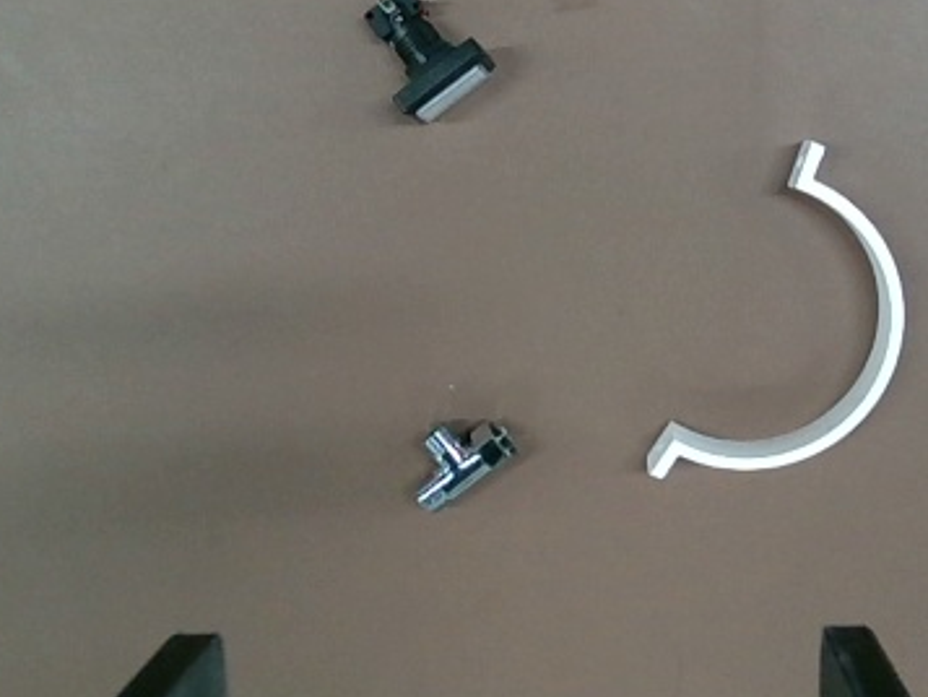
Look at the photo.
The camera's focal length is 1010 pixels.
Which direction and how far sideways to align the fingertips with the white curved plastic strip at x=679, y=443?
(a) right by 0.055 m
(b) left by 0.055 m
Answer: (a)
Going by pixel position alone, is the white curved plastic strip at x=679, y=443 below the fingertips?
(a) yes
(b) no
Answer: (b)
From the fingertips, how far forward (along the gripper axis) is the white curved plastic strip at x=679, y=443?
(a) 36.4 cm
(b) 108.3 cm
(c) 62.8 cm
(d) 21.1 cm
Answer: (a)
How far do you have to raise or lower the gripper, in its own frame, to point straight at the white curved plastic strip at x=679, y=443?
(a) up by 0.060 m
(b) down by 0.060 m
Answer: (b)
